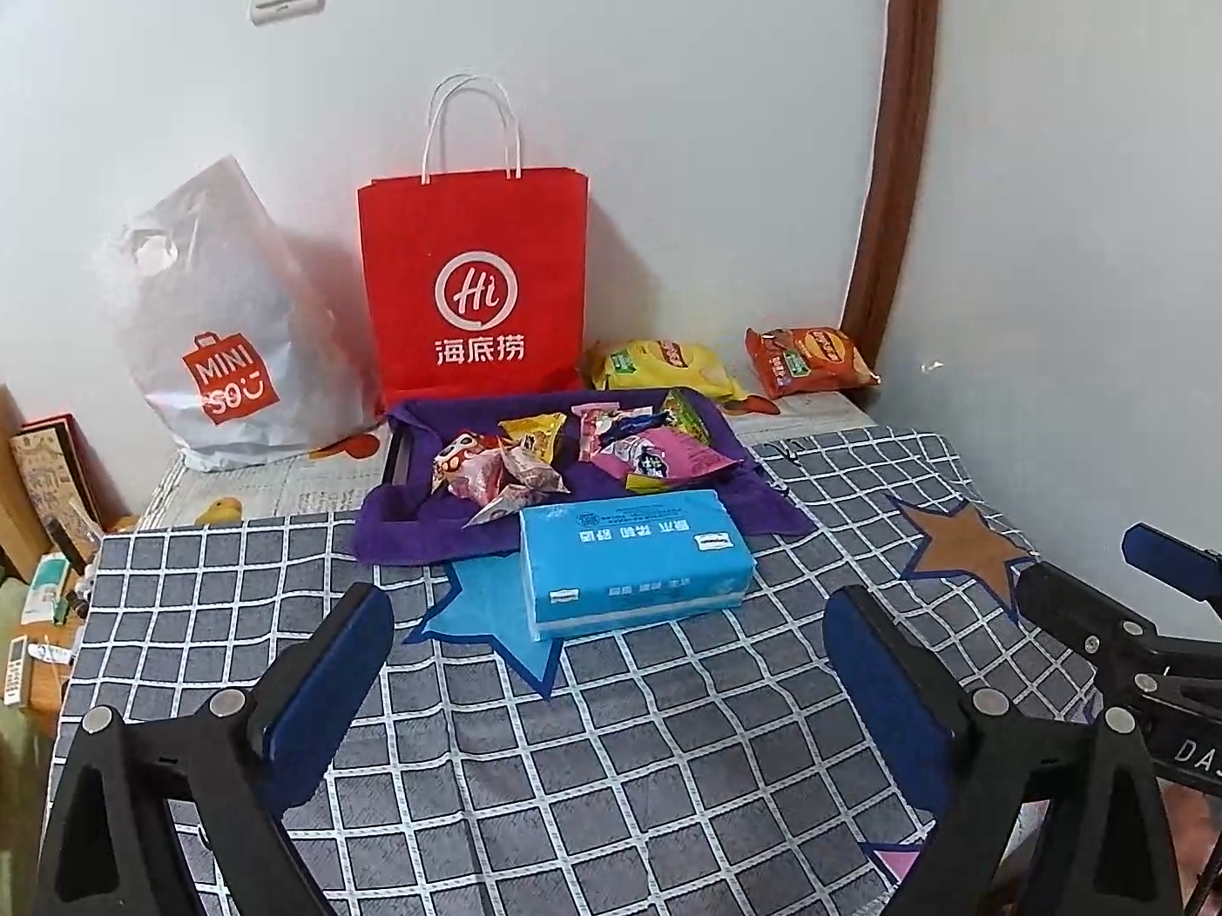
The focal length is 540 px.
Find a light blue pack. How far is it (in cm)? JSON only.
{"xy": [624, 562], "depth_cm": 34.9}
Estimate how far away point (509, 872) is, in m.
0.212
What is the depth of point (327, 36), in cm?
39.5
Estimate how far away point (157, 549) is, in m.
0.350
